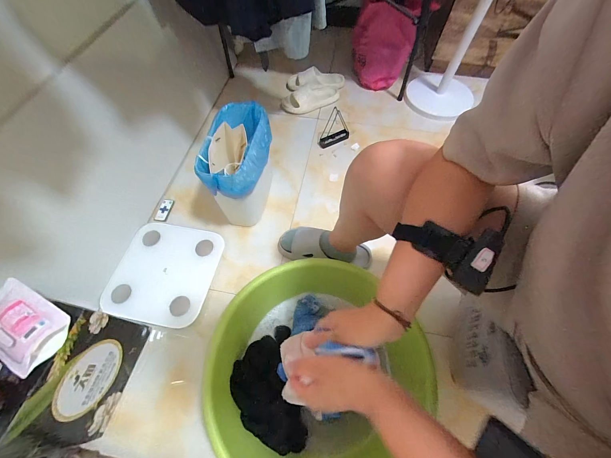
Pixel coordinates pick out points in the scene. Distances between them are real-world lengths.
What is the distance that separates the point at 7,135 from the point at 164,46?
23.66 inches

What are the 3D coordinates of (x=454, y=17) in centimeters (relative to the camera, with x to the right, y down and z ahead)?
(58.8, -83.8, 102.2)

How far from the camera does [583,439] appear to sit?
28.7cm

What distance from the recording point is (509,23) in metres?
1.026

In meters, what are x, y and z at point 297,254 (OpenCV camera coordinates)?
(-0.024, 0.076, 0.772)

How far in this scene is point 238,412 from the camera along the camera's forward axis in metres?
0.543

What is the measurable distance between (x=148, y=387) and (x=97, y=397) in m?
0.111

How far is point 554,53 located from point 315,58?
131.1cm

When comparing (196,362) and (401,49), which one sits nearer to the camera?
(196,362)

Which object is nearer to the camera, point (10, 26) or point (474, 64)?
point (10, 26)

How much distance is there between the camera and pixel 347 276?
63.4 cm

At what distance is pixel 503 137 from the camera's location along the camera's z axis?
0.252 metres

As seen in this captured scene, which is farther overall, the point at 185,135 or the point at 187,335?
the point at 185,135

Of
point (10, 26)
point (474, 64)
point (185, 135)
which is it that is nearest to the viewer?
point (10, 26)

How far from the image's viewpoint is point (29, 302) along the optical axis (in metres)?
0.481

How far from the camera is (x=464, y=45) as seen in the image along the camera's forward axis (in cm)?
98.8

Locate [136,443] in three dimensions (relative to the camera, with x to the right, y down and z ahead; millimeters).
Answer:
(-387, 492, 592)

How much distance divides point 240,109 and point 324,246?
453mm

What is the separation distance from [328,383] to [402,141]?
333mm

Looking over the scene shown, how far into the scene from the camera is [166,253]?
31.11 inches

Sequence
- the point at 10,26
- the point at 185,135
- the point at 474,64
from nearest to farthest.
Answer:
the point at 10,26 → the point at 185,135 → the point at 474,64

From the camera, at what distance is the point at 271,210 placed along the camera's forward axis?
837 mm

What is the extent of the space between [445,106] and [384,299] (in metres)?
1.131
